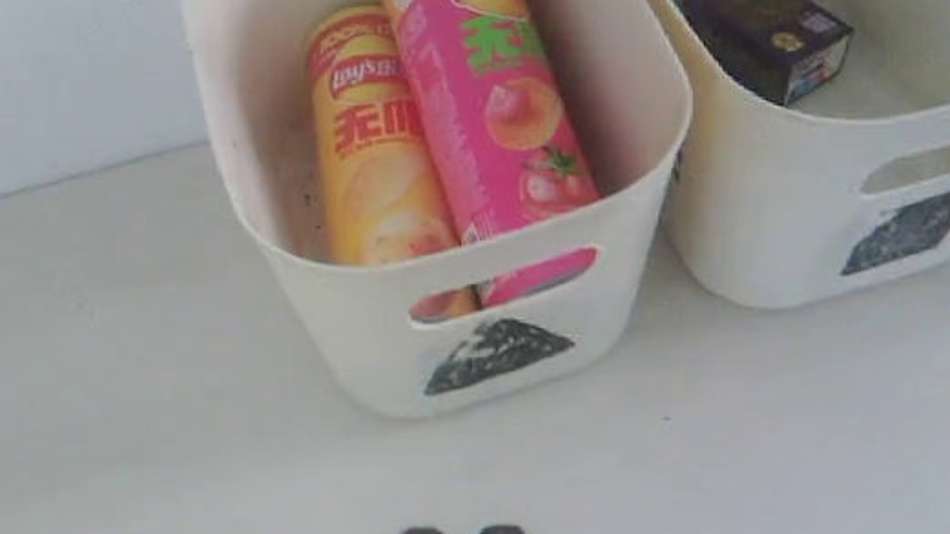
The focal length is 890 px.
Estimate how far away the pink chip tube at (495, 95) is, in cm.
41.5
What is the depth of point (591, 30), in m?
0.42
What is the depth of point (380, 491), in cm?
43.8
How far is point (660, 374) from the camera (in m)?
0.46
